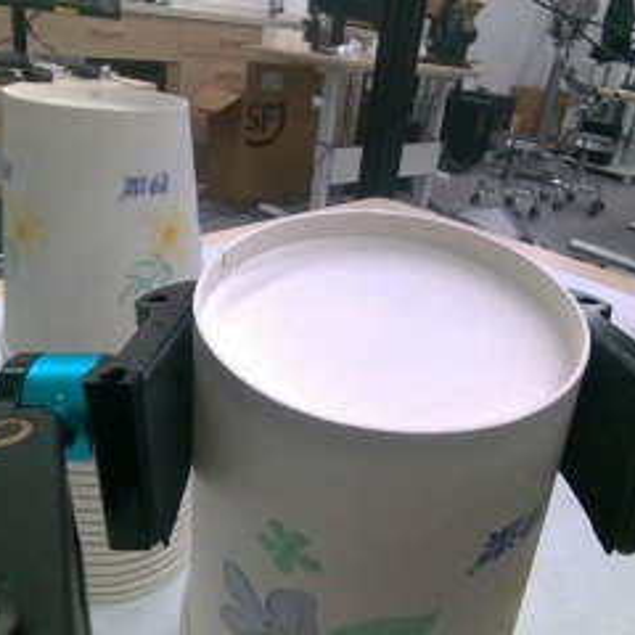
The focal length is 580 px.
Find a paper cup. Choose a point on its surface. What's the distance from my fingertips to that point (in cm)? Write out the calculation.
Where the fingertips would meet: at (364, 354), depth ~ 11.4 cm
Paper cup: at (101, 244), depth ~ 16.4 cm
Ahead = object depth - fingertip depth = 16.4 - 11.4 = 5.0 cm
Right of the fingertips ~ -7.0 cm
Down from the fingertips ~ -2.8 cm
Distance = sqrt(ahead**2 + right**2 + down**2) = sqrt(5.0**2 + (-7.0)**2 + (-2.8)**2) = 9.0 cm
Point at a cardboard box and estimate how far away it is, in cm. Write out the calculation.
Pixel: (263, 125)
Edge pixels: (255, 64), (255, 202)
Apparent size = 202 - 64 = 138 px
Real size ~ 61.6 cm
Depth = focal length * real size / apparent size = 580 * 61.6 / 138 = 258.9 cm
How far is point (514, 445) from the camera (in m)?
0.074
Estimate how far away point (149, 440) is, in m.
0.076
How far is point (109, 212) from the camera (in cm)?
16.1
